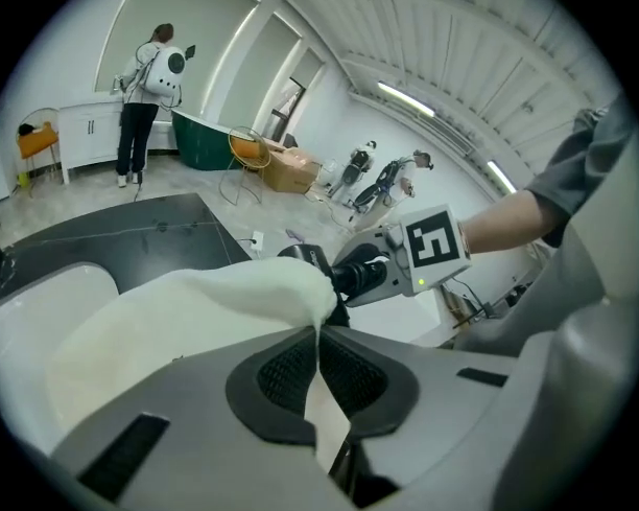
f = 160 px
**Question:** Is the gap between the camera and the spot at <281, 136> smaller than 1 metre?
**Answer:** No.

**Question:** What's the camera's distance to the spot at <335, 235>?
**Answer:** 2.29 metres.

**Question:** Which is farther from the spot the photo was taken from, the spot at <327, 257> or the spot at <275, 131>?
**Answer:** The spot at <275, 131>.

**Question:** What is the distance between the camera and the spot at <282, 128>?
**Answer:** 2.92 metres.

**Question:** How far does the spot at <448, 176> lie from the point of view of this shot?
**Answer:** 2.79 metres.

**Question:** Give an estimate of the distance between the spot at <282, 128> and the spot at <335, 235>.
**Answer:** 2.90 metres.

